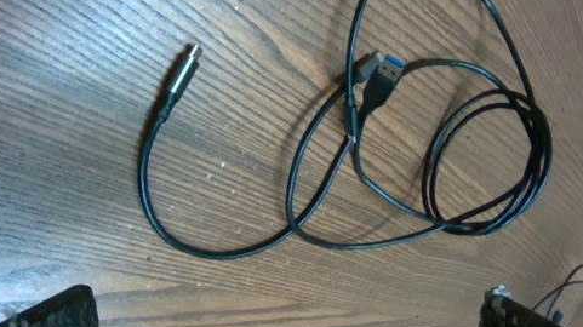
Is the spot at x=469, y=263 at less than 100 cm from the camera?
Yes.
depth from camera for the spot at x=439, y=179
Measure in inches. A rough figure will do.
15 in.
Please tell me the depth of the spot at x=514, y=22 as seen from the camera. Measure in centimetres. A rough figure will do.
36 cm.
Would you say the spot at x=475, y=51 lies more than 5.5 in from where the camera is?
Yes.
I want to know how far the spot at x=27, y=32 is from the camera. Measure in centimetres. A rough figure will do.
16 cm.
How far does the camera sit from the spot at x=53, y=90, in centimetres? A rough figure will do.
18 cm.
